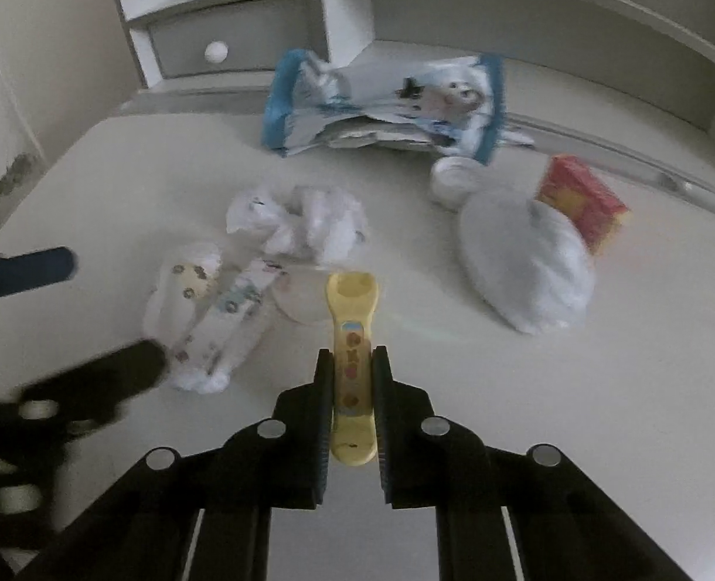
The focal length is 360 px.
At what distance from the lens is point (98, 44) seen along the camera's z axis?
435 mm

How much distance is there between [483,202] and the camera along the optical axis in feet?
0.478

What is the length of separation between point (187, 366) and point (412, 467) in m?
0.088

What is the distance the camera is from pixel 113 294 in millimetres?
160

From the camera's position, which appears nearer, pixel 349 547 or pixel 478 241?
pixel 349 547

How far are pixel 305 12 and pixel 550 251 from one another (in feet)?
0.882

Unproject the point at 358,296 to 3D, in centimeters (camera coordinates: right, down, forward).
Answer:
(0.0, 0.2, 12.8)

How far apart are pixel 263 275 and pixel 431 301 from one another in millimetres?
72

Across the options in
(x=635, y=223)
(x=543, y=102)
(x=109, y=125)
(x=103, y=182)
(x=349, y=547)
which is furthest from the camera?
(x=109, y=125)

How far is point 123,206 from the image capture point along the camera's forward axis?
0.200 meters

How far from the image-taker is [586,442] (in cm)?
10.9

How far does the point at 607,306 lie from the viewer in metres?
0.141

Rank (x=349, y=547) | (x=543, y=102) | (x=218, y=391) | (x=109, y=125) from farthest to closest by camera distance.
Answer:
(x=109, y=125) > (x=543, y=102) > (x=218, y=391) > (x=349, y=547)

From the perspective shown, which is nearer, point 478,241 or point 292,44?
point 478,241

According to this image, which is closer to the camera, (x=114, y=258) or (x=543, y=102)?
(x=114, y=258)

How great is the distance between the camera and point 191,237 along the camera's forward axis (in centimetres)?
17.8

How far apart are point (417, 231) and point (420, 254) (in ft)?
0.046

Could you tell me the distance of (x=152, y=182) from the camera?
8.33 inches

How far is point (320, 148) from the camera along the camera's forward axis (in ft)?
0.701

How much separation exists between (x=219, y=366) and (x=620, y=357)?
16.7 cm

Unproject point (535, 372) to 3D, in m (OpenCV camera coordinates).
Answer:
(0.071, 0.033, 0.128)

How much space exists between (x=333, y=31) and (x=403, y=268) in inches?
8.80

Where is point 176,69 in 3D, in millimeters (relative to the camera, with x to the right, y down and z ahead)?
(-206, -248, 311)
